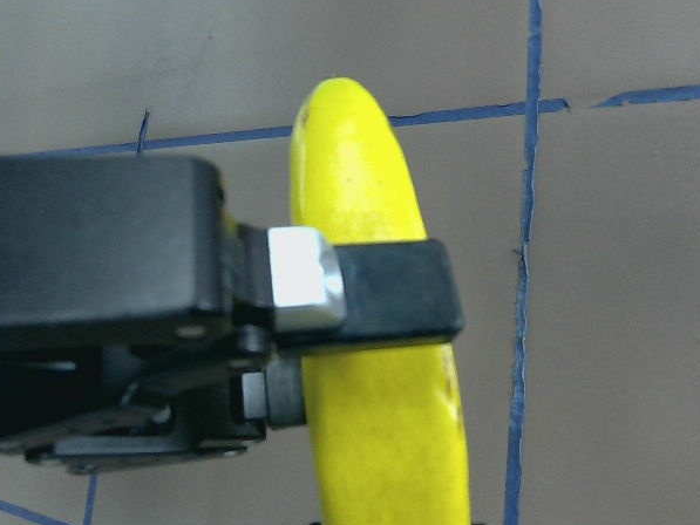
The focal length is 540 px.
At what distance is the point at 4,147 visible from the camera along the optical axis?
0.685 metres

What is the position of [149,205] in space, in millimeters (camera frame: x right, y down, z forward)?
(-30, -9, 82)

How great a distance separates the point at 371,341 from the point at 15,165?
0.069 meters

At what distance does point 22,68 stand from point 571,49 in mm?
658

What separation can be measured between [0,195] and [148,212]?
0.068 feet

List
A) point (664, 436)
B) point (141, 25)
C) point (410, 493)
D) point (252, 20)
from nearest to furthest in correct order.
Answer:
point (410, 493) < point (664, 436) < point (252, 20) < point (141, 25)

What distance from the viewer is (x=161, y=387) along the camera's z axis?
112 mm

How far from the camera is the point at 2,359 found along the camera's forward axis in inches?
3.63

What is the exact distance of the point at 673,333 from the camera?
1.135ft

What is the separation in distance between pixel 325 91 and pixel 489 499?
1.074 feet

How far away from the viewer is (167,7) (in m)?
0.592

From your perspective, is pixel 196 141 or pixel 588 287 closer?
pixel 588 287

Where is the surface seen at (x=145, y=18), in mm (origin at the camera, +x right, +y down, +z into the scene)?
(-228, -273, 605)

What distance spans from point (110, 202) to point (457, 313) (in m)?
0.070

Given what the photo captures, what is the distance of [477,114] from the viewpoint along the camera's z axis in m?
0.423

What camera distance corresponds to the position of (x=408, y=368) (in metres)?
0.127

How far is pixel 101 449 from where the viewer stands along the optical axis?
14.7cm

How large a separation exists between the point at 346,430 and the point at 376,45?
416 millimetres

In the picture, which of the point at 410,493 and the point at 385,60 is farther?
the point at 385,60

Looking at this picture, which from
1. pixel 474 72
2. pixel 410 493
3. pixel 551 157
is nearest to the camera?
pixel 410 493

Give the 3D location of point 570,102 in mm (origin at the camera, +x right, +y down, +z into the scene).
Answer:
(160, -116, 395)

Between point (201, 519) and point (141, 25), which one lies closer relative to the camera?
point (201, 519)

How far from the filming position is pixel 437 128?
43.6 centimetres
